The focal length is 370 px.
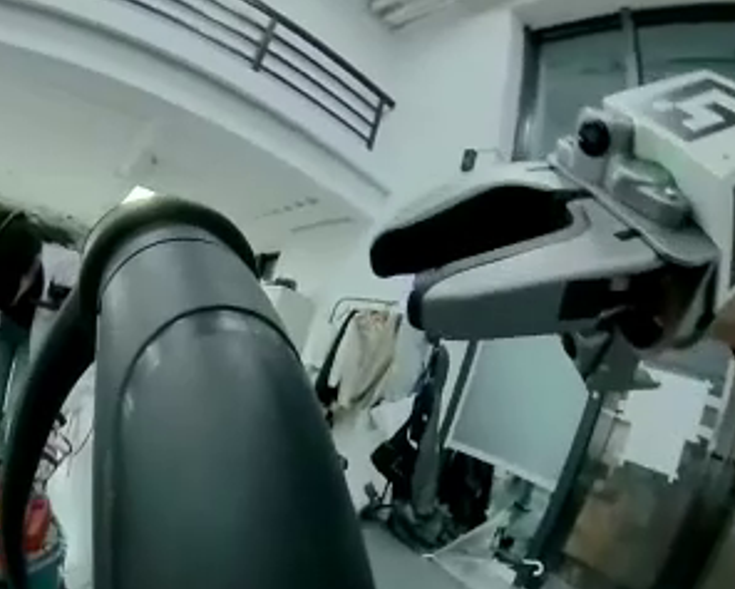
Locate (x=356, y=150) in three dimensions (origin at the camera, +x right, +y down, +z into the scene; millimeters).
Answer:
(-61, -1235, 3408)

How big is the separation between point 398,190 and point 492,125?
95.2 cm

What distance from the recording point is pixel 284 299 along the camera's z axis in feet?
11.747

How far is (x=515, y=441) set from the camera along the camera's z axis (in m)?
2.530

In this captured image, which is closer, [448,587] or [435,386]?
[448,587]

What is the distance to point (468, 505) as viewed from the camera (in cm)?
282.9

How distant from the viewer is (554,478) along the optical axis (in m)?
2.252

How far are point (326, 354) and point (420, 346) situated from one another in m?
0.722

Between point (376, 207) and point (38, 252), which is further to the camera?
point (376, 207)

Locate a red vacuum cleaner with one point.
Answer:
[3,538]

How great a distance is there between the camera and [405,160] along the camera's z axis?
12.160 ft

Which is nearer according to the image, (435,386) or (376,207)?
(435,386)

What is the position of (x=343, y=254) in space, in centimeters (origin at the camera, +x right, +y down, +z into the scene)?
(-22.1, -38.8, 384.6)

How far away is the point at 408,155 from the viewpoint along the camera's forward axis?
3.702 meters

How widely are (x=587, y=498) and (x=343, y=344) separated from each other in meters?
1.921

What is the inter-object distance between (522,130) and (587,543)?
315.3 centimetres

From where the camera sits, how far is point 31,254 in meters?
0.648

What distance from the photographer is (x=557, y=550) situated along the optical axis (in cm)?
201.8
